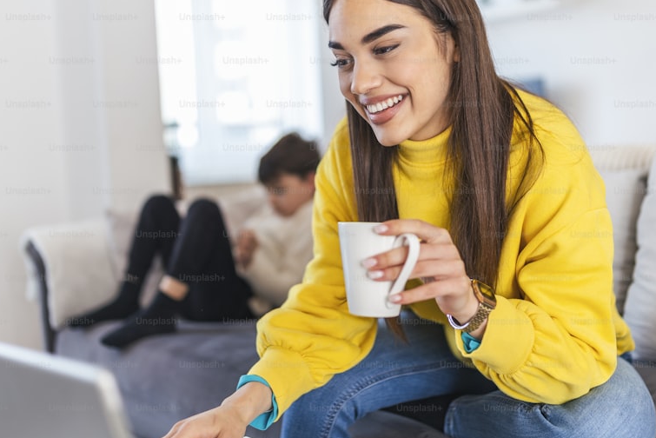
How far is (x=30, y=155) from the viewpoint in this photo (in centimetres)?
274

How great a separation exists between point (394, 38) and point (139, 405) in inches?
52.4

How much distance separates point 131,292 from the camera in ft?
7.71

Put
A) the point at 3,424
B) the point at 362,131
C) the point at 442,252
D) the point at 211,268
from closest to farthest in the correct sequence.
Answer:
the point at 3,424
the point at 442,252
the point at 362,131
the point at 211,268

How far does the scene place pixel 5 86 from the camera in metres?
2.66

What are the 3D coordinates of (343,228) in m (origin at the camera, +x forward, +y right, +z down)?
(0.80, 0.02, 0.01)

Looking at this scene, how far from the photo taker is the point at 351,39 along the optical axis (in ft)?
3.34

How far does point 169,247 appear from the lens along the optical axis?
242 centimetres

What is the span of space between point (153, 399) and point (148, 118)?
4.48 ft

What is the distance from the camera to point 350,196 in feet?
4.13

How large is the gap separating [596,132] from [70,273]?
8.42 ft

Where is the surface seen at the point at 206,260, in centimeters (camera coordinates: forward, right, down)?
(229, -37, 13)

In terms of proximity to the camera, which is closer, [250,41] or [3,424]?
[3,424]

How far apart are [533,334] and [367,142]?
1.40ft

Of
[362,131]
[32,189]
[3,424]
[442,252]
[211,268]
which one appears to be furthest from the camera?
[32,189]

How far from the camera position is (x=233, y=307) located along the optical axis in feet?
7.52

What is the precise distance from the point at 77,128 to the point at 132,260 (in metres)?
0.74

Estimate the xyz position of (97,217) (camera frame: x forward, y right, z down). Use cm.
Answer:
(290, -90, -1)

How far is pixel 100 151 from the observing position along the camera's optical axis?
2.84 meters

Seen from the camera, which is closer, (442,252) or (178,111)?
(442,252)

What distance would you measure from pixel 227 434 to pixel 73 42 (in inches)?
90.4

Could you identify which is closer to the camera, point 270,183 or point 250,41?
point 270,183

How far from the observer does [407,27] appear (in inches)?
39.9
